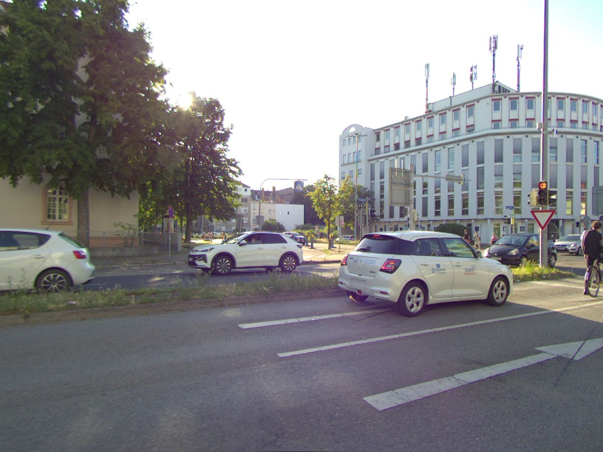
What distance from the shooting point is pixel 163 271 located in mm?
13452

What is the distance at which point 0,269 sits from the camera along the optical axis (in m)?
7.20

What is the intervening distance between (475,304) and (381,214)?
63587 mm

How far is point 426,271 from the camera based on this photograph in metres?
6.72

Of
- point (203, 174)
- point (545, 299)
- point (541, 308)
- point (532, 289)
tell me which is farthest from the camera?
point (203, 174)

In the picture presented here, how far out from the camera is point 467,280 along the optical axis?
733 centimetres

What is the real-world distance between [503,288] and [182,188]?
3503cm

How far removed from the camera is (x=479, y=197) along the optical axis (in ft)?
196

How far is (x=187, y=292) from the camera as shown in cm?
704

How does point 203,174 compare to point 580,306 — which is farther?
point 203,174

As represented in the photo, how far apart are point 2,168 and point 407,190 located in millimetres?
23734

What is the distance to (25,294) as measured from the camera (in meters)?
6.49

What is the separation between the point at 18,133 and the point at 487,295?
20.2 metres

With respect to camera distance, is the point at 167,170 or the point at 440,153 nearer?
the point at 167,170

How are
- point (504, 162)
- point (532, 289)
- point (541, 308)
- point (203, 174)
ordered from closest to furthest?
point (541, 308) < point (532, 289) < point (203, 174) < point (504, 162)

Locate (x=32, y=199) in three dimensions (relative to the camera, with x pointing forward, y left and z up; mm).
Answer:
(21335, 15433, 1445)

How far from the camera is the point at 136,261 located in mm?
18251

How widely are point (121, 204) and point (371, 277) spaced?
69.8ft

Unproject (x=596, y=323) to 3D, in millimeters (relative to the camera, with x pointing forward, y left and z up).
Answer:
(6120, -4877, -1546)

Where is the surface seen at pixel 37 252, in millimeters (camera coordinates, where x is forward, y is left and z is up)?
(7533, 5358, -510)

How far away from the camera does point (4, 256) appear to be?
23.8ft

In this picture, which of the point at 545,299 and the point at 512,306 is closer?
the point at 512,306

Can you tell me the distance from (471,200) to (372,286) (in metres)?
55.0
